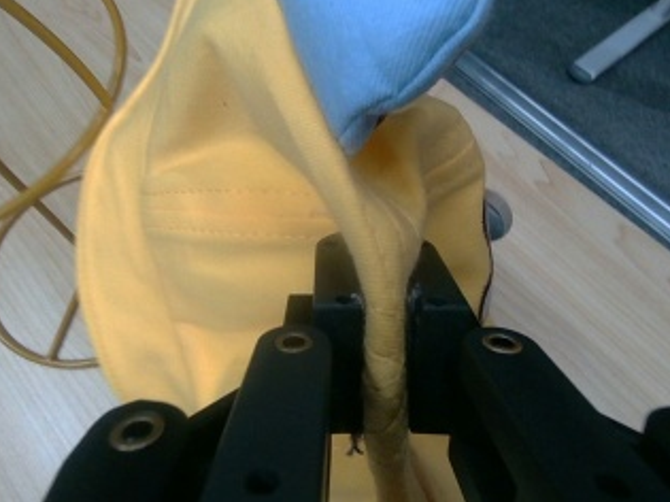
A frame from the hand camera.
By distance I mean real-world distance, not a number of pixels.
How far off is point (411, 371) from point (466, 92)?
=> 127.6 centimetres
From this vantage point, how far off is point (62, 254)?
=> 34.2 centimetres
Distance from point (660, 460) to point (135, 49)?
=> 48.7 centimetres
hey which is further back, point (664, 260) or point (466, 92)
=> point (466, 92)
